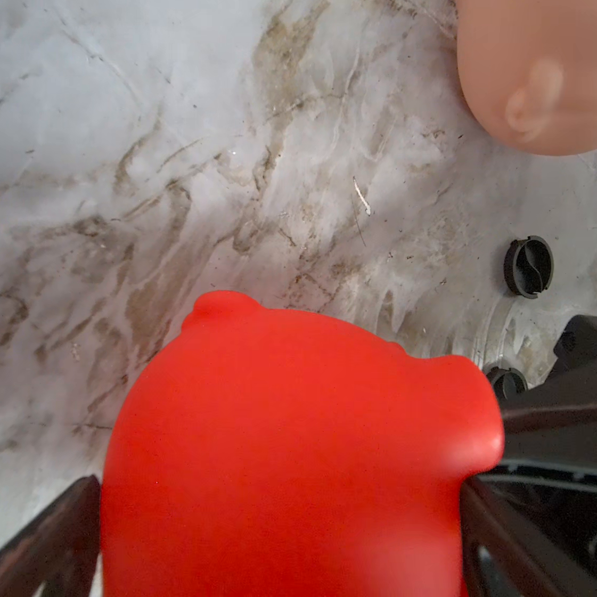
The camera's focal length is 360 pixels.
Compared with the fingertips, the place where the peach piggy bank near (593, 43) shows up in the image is higher.
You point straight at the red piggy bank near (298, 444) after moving 0.4 cm to the right and 2.5 cm up.
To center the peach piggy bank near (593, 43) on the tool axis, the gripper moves 11.4 cm to the right and 10.4 cm up.
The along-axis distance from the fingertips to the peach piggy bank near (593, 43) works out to 9.2 cm.
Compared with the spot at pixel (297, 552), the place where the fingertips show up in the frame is higher.
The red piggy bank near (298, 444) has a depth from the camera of 7.8 cm.
